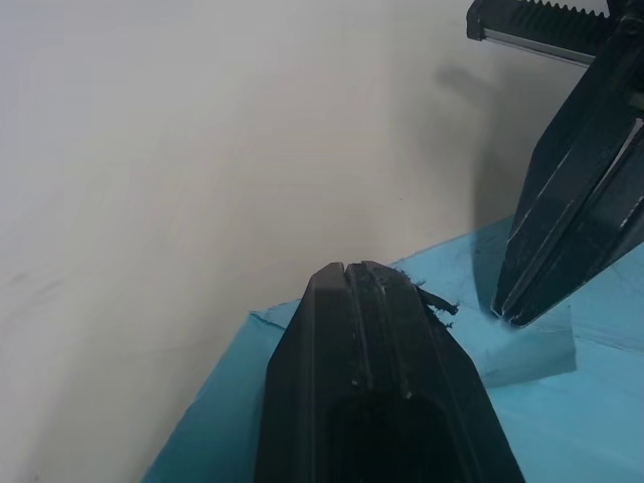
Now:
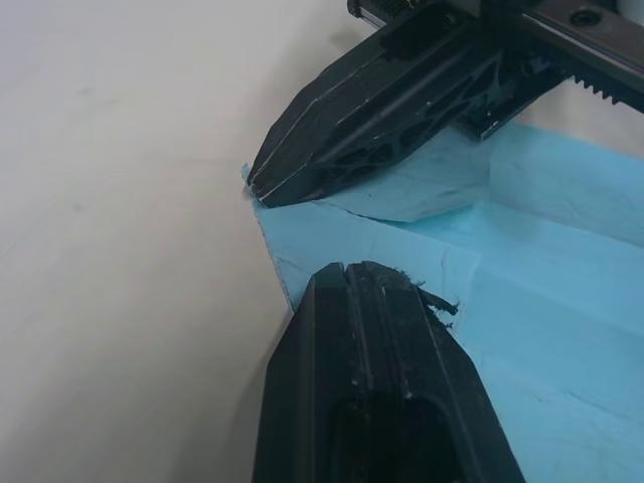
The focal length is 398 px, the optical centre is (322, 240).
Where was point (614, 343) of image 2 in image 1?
out of view
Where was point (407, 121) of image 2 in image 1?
moved
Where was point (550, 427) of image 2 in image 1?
out of view
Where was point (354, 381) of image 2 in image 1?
on the gripper
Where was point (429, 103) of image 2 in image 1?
moved
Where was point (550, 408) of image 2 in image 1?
out of view
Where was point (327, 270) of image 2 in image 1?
on the gripper
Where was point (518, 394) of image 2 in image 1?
out of view
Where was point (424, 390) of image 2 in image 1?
on the gripper
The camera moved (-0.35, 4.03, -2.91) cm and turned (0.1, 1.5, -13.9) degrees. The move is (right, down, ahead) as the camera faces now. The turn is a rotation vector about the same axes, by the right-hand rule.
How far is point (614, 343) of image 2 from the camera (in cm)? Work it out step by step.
In image 1: out of view, so can't triangulate
Estimated depth ~ 9.3 cm
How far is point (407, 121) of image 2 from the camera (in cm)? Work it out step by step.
In image 1: it moved, so can't triangulate
Estimated depth ~ 9.5 cm
